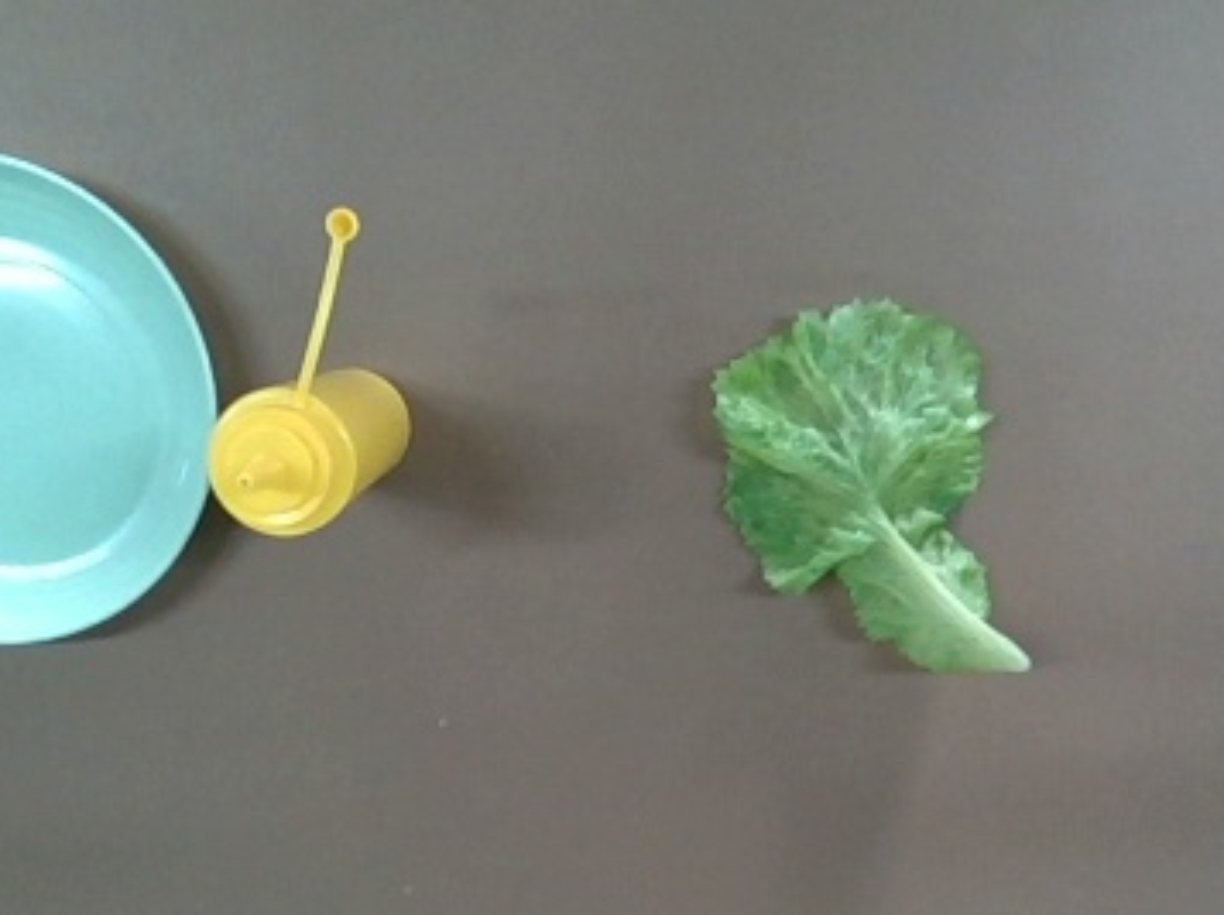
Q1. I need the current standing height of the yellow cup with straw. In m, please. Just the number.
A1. 0.158

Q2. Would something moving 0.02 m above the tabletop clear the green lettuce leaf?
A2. no

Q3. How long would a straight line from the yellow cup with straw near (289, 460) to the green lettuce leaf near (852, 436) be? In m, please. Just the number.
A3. 0.238

